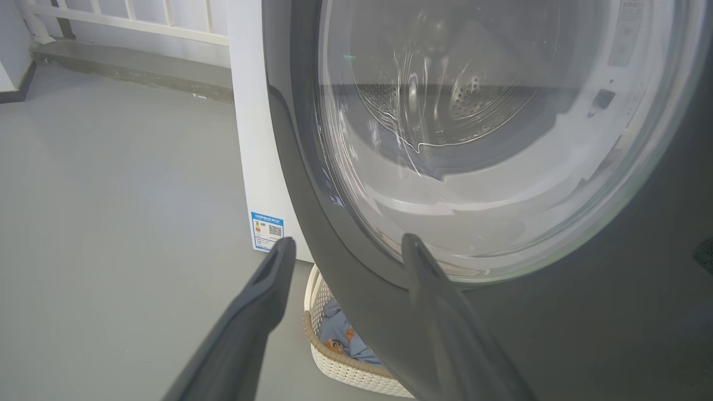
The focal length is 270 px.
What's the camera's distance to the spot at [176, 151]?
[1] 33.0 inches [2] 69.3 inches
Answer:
1
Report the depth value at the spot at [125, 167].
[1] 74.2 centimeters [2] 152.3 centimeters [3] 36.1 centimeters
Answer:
1
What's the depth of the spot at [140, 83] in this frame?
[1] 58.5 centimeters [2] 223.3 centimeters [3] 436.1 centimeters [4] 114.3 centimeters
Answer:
4
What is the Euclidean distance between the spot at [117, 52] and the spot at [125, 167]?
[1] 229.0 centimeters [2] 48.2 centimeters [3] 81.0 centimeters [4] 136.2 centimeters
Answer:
3
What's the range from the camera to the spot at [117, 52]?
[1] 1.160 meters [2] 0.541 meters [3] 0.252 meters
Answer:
1
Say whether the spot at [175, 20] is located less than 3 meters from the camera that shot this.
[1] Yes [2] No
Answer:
1
